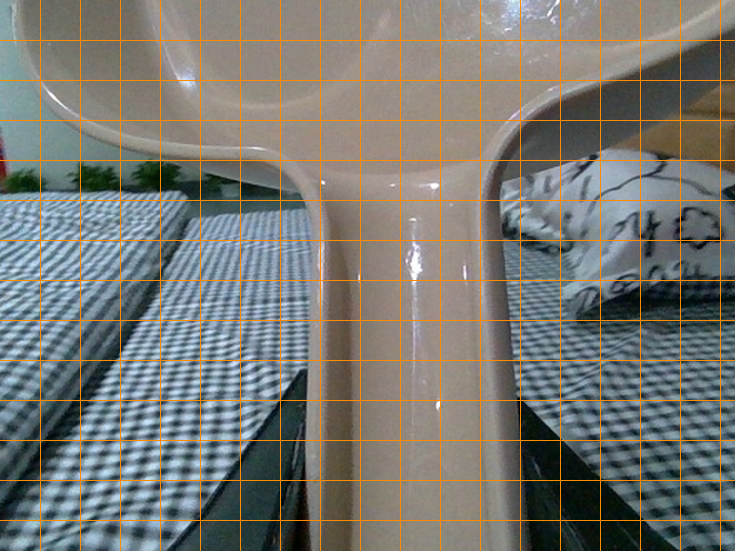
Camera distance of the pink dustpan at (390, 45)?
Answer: 17.0 cm
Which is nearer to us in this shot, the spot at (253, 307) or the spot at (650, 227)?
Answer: the spot at (650, 227)
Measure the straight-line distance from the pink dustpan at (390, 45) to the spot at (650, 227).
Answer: 73.7 cm
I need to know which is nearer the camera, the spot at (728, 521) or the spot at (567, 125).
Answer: the spot at (567, 125)
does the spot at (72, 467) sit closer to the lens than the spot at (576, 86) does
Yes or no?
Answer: no
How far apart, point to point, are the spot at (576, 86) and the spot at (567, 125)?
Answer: 0.8 cm
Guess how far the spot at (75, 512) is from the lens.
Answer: 49.0 cm
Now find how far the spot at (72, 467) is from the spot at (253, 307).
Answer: 44.2 cm
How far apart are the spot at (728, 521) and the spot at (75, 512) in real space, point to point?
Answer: 52.6 cm
